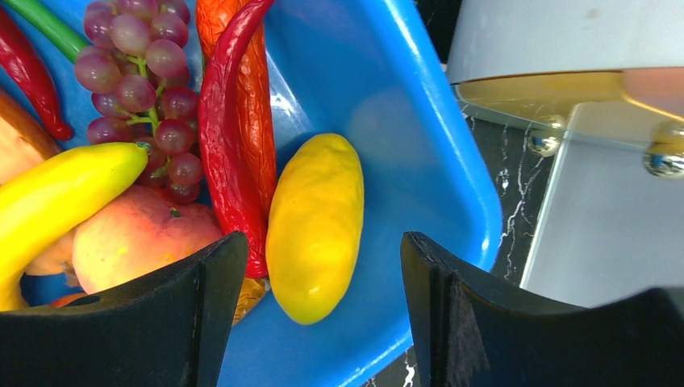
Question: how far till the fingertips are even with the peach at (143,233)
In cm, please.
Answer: 1.6 centimetres

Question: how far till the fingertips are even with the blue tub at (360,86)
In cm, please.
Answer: 6.8 centimetres

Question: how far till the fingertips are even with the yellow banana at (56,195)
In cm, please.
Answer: 2.2 centimetres

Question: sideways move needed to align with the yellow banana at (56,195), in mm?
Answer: left 122 millimetres

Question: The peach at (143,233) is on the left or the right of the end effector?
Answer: left

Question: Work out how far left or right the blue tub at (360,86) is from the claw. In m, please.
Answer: right 0.018 metres

